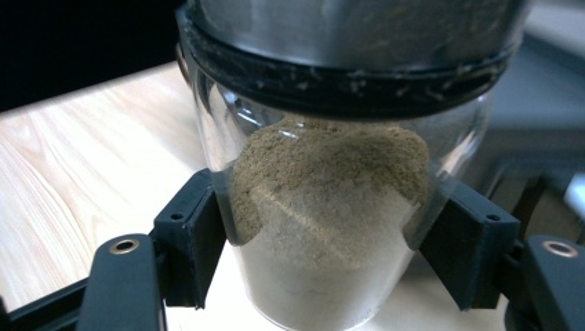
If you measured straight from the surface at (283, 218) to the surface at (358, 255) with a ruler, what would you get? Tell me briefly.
The real-world distance between the surface at (283, 218) and the surface at (358, 255) is approximately 19 mm.

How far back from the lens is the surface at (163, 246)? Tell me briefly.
The estimated depth of the surface at (163, 246) from the camera is 71 mm.

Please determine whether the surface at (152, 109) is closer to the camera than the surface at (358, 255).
No.

